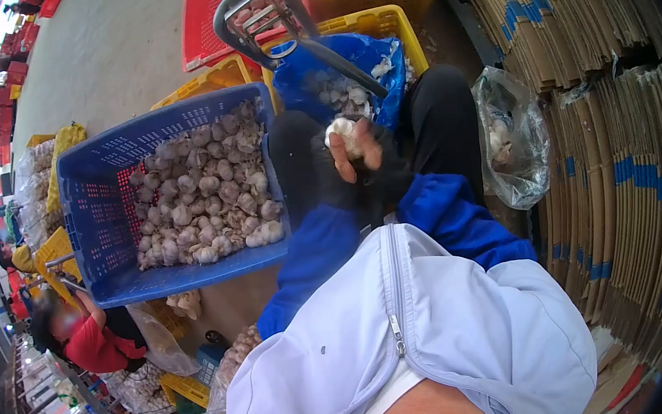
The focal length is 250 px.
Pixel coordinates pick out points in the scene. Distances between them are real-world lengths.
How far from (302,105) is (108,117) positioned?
1.560 meters

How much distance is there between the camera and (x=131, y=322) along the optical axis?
93.5 centimetres

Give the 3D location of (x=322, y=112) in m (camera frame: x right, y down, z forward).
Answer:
(-0.017, -0.211, 0.541)

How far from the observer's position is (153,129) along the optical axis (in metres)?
0.492

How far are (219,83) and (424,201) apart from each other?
68.2 cm

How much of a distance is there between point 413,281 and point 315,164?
204mm

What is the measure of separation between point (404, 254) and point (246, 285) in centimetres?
99.6

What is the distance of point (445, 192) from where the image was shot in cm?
31.8

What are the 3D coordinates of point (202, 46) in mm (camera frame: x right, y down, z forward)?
(-431, -535, 642)

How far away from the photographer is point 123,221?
2.028 ft

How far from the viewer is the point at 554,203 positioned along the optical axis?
534mm

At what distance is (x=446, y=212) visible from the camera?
324 millimetres

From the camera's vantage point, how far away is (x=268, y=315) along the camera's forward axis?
0.353 meters

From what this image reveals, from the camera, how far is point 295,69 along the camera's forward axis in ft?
1.595

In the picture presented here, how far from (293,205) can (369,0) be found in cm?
64.6

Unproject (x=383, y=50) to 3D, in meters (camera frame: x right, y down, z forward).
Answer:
(0.112, -0.318, 0.438)

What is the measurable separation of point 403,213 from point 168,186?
646 mm

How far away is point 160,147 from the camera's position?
57.8cm
